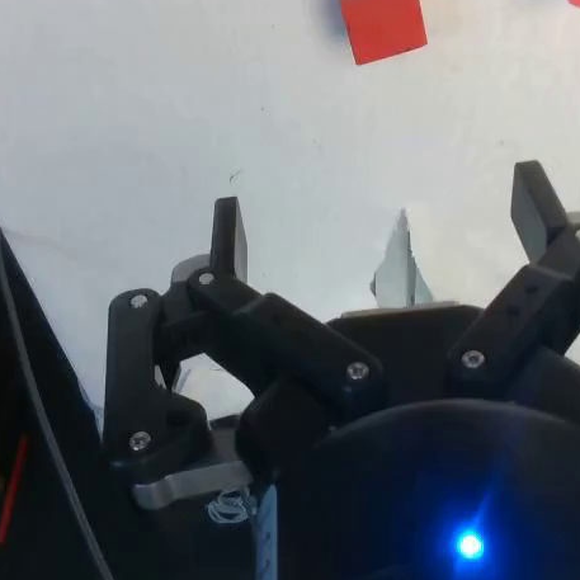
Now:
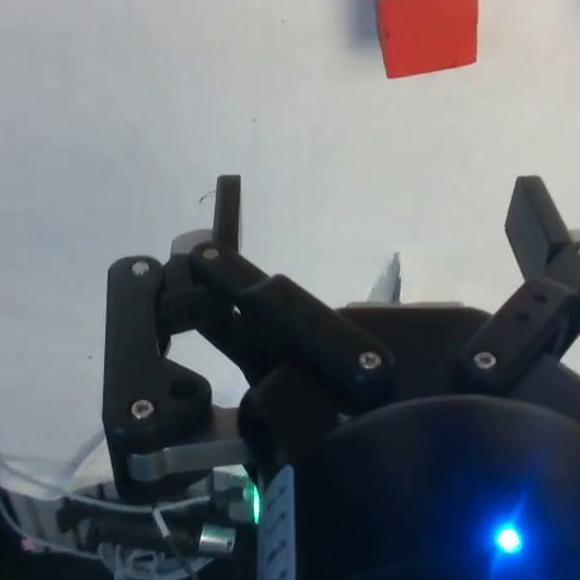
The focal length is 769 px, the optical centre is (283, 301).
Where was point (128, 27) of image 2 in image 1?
[151, 47]
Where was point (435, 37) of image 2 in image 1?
[388, 28]
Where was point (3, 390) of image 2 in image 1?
[93, 354]
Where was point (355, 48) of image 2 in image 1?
[333, 42]
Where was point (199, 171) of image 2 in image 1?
[224, 156]
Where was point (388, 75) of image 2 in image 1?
[357, 62]
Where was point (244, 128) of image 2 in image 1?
[255, 117]
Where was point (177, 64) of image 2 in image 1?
[192, 71]
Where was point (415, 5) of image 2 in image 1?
[366, 5]
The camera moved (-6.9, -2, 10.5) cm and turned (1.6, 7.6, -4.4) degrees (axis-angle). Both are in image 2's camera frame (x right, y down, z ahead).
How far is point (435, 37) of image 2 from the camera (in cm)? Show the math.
Match in image 1: (388, 28)
Lens distortion: small
With the camera's turn undone = (388, 28) rotated by (-1.6, -7.6, 4.4) degrees = (304, 60)
Shift in x = 304 − 435 = -131 px
Pixels from centre = 304 − 283 = 21 px
Depth = (focal length × move right − pixels from centre × move ahead) / shift = (769 × (-6.9) − 21 × 10.5) / (-131) = (-5306.1 − 220.5) / (-131) = -5526.6 / (-131) = 42.2 cm
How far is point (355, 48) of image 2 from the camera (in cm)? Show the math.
Match in image 1: (333, 42)
Lens distortion: small
With the camera's turn undone = (333, 42) rotated by (-1.6, -7.6, 4.4) degrees = (250, 67)
Shift in x = 250 − 355 = -105 px
Pixels from centre = 250 − 283 = -33 px
Depth = (focal length × move right − pixels from centre × move ahead) / shift = (769 × (-6.9) − (-33) × 10.5) / (-105) = (-5306.1 − (-346.5)) / (-105) = -4959.6 / (-105) = 47.2 cm
